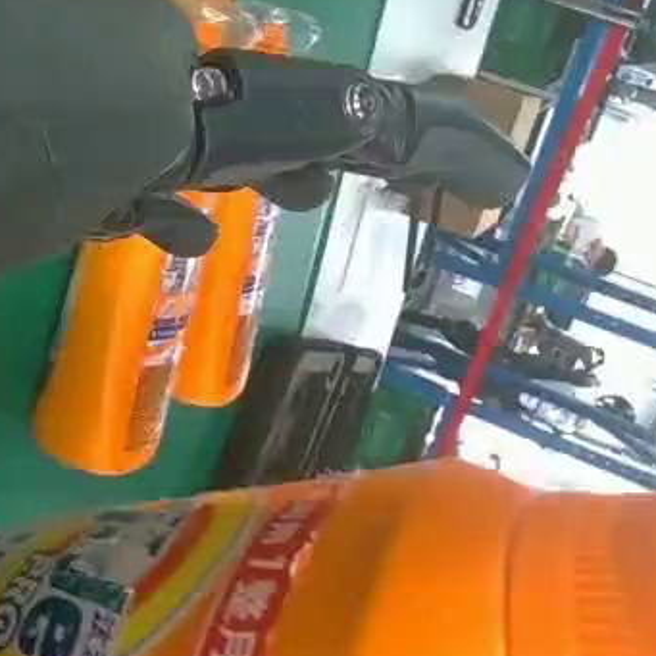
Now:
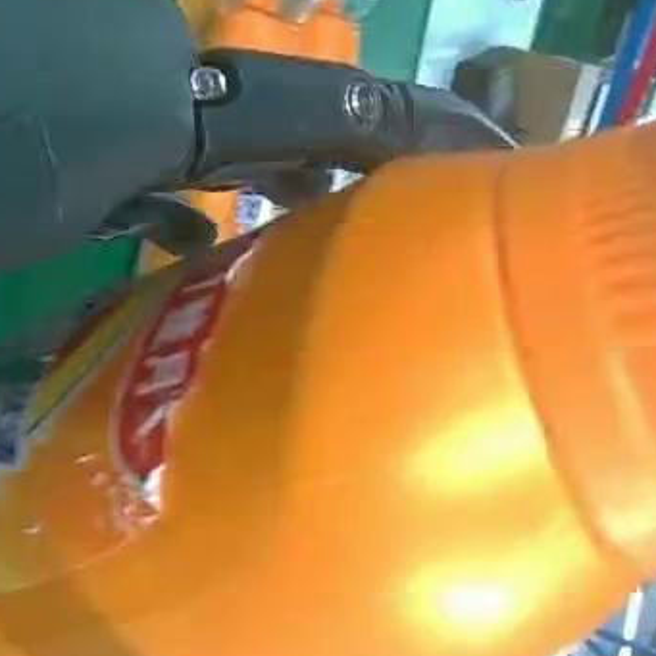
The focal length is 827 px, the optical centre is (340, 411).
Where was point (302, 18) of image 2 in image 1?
hidden
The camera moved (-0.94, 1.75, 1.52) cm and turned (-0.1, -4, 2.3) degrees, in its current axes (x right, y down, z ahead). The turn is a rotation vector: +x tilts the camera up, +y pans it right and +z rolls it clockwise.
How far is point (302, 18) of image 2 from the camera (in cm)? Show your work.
Same point in image 1: hidden, so can't triangulate
Depth by eye ≈ 49.2 cm
